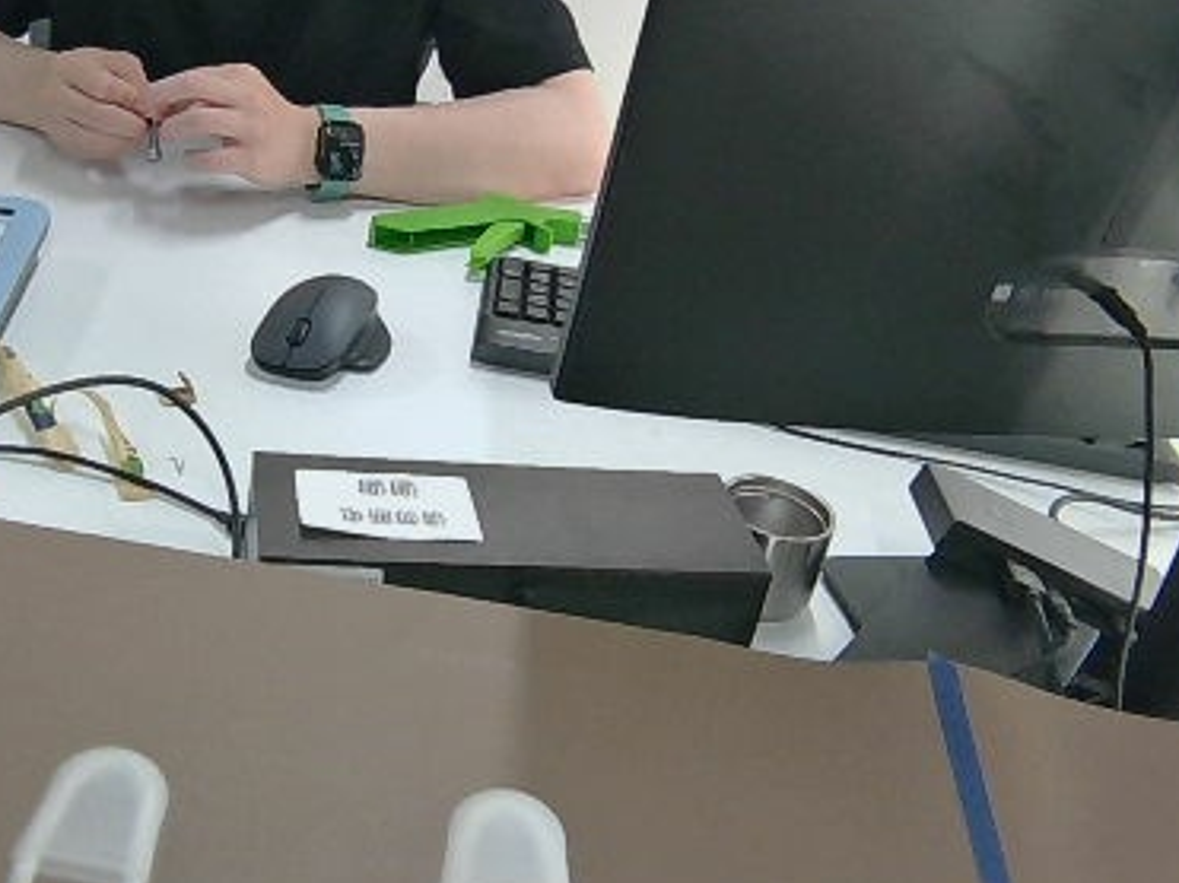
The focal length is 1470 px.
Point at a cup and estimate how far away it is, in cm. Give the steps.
Position in the image: (789, 525)
Edge pixels: (773, 476), (803, 606)
Size in the image = √((803 - 773)² + (606 - 476)²) = 133 px
True size ≈ 6.7 cm
Depth = focal length · true size / size in the image = 1470 · 6.7 / 133 = 74.1 cm
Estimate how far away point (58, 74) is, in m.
1.053
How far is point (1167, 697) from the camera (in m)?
0.610
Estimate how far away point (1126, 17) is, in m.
0.544
